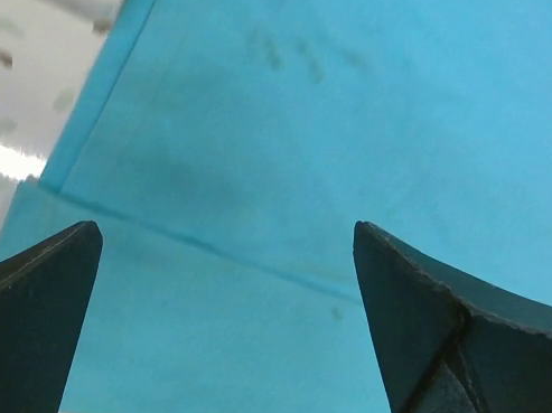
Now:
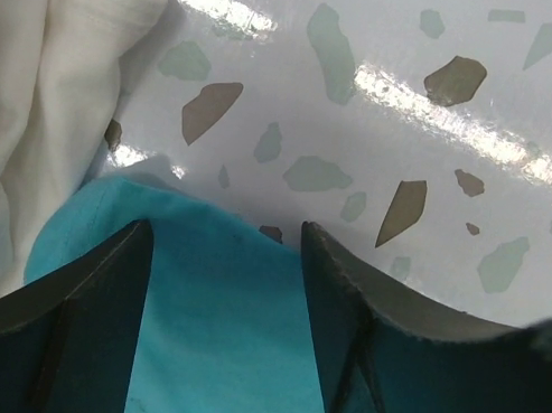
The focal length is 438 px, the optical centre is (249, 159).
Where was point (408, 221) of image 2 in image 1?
out of view
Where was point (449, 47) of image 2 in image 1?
out of view
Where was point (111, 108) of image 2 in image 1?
out of view
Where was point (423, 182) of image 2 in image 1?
out of view
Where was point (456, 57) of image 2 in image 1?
out of view
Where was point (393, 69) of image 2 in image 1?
out of view
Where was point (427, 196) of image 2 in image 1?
out of view
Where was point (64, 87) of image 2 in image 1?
out of view
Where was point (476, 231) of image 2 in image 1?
out of view
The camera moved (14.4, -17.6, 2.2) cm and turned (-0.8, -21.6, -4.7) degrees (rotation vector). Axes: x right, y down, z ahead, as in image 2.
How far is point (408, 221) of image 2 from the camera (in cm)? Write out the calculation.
Same point in image 1: out of view, so can't triangulate
Depth by eye ~ 14.6 cm
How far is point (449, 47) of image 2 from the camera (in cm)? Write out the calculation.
Same point in image 1: out of view, so can't triangulate
Depth by eye ~ 13.5 cm
